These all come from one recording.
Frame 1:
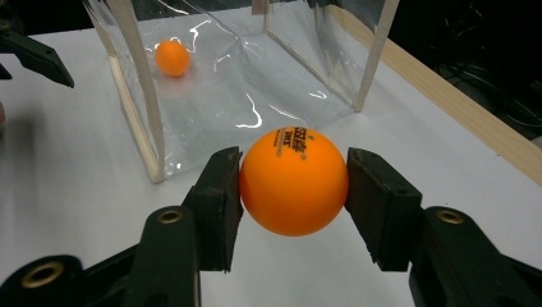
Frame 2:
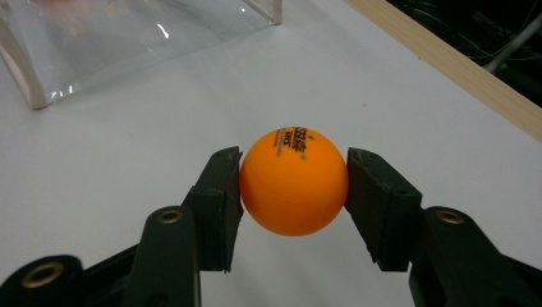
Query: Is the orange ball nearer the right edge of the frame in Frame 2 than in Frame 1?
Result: yes
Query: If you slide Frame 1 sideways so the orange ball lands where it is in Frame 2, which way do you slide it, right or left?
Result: right
